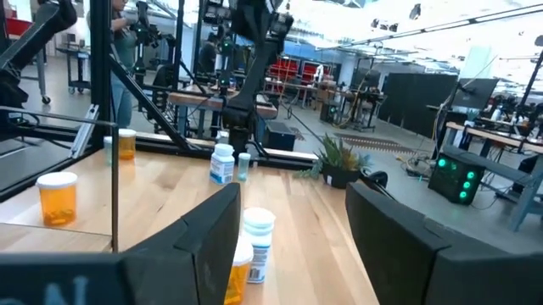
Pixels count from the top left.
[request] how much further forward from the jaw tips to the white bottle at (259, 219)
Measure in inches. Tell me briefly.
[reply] 7.4 inches forward.
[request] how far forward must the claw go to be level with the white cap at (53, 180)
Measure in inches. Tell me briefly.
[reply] I'd say 9.6 inches.
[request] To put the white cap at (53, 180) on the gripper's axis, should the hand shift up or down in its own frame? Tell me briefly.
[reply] You'd move down.
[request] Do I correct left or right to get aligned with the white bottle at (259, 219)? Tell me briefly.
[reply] Left.
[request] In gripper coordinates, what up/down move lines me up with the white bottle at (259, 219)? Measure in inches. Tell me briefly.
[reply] Shift 5.4 inches down.
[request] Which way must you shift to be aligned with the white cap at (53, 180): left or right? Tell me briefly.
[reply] My answer: left.
